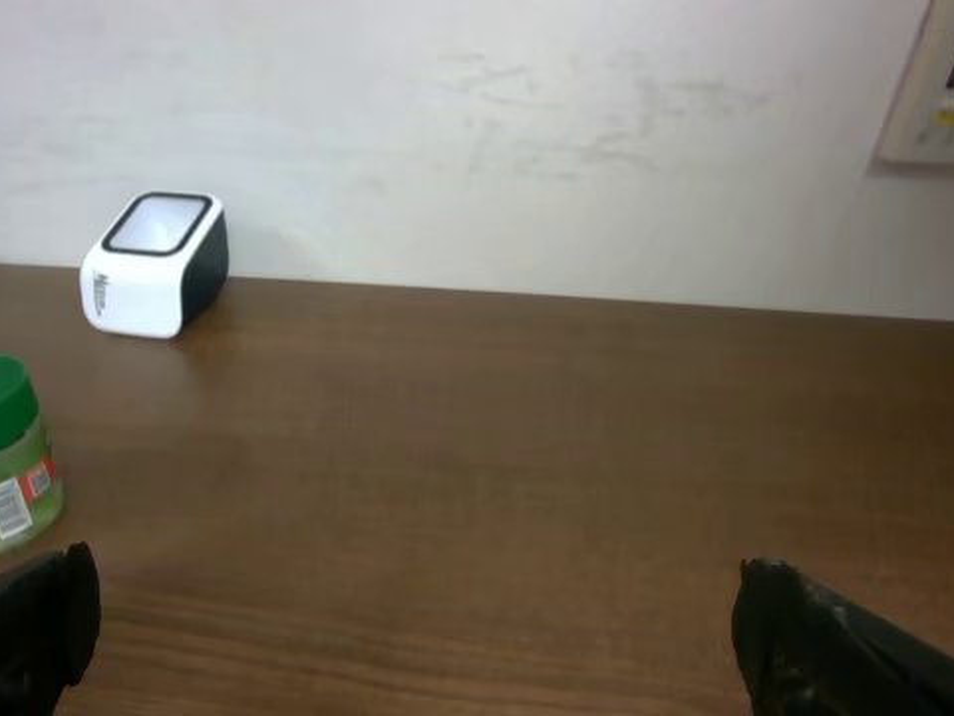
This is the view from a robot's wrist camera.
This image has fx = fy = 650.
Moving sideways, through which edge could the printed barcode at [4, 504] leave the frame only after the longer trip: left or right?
right

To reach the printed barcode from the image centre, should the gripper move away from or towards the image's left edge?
towards

